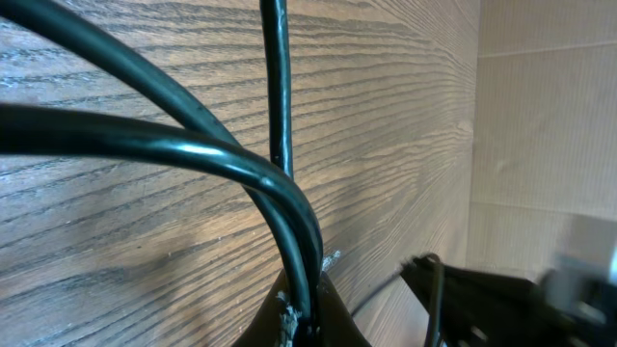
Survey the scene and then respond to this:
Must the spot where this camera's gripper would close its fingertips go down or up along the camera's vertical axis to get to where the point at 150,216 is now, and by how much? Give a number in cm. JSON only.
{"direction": "up", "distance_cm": 1.9}

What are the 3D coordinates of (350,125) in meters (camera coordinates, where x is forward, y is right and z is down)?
(0.234, 0.031, -0.036)

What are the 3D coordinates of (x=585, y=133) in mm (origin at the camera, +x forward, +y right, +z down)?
(697, 621, -92)

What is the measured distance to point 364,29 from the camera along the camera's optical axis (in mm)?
242

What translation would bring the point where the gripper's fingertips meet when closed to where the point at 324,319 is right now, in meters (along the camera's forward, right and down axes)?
(-0.032, 0.004, -0.004)

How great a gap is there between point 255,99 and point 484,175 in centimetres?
84.0

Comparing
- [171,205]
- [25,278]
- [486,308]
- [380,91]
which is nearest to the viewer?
[25,278]

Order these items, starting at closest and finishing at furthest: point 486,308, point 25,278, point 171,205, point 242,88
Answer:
point 25,278
point 171,205
point 242,88
point 486,308

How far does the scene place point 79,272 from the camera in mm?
94

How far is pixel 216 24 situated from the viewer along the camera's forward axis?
127mm

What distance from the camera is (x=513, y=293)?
19.5cm

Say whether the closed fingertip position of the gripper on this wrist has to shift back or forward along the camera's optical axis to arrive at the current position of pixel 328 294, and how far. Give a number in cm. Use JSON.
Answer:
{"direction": "back", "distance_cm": 2.1}

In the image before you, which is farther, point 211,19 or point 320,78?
point 320,78

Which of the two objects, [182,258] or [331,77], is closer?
[182,258]

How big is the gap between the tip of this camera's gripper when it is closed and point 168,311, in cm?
6.1

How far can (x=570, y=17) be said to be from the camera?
678mm

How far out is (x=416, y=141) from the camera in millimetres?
387

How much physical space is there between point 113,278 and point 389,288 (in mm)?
301

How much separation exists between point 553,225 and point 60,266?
955mm

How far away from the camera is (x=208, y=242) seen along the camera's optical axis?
0.436ft

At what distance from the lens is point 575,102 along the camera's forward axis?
2.288 ft

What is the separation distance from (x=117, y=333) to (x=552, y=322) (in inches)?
8.48

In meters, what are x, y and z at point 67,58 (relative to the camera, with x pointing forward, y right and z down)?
(0.087, -0.068, -0.032)

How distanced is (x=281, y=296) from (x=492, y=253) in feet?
3.12

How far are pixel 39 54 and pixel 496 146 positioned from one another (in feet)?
2.98

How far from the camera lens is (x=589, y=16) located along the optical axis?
2.169 feet
